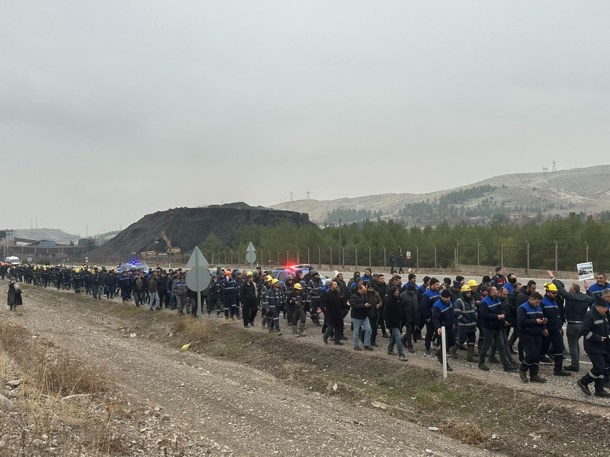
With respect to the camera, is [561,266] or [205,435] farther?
[561,266]

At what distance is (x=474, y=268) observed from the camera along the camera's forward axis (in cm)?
4597

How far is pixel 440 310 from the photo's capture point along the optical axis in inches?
472

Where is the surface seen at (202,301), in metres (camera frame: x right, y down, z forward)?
(-4.47, 3.22, 24.15)

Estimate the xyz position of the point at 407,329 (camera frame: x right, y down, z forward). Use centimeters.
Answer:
(266, 261, 1393)

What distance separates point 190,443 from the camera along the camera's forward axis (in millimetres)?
7971

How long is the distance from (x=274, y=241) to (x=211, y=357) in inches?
2403

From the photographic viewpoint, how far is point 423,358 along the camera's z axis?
12.9 metres

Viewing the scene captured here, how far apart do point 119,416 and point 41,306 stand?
2898cm

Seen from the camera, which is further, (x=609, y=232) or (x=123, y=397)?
(x=609, y=232)

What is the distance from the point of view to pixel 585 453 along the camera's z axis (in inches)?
294

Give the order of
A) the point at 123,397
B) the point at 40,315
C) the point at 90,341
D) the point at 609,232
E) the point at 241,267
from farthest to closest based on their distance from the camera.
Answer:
the point at 241,267 > the point at 609,232 > the point at 40,315 > the point at 90,341 > the point at 123,397

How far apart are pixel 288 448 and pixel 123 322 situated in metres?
20.4

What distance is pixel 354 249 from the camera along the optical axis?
60.5m

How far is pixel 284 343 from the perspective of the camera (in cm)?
1630

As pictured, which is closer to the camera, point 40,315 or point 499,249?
point 40,315

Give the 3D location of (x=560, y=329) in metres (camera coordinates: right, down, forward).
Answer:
(4.95, 1.95, 10.24)

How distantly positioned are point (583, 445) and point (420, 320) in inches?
238

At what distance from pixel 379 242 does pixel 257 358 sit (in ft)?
151

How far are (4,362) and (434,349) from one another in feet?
32.0

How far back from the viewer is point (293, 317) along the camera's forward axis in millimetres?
17287

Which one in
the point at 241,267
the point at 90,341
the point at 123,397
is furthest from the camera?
the point at 241,267

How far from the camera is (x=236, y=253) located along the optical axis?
80581mm
